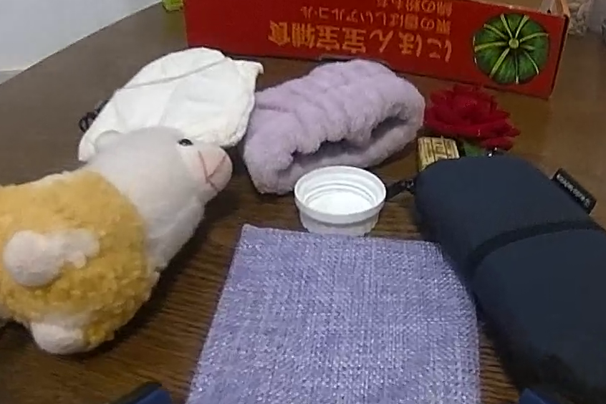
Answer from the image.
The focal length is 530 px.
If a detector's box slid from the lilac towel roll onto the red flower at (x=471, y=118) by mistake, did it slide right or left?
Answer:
Right.
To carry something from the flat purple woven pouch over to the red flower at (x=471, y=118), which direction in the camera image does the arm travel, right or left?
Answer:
Right.
